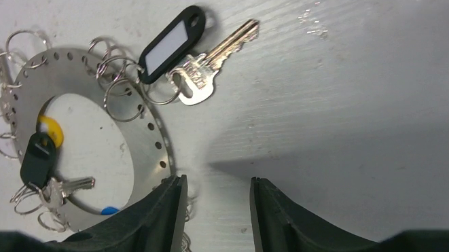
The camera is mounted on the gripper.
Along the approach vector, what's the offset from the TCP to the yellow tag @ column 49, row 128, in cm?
5.8 centimeters
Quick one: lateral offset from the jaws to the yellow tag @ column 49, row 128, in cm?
left by 11.8 centimeters
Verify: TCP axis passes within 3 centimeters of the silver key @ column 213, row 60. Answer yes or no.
no
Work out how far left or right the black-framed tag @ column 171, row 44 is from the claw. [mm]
left by 22 millimeters
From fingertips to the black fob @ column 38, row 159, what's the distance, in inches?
5.7 inches
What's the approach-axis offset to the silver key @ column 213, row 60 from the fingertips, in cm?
3.9 centimeters
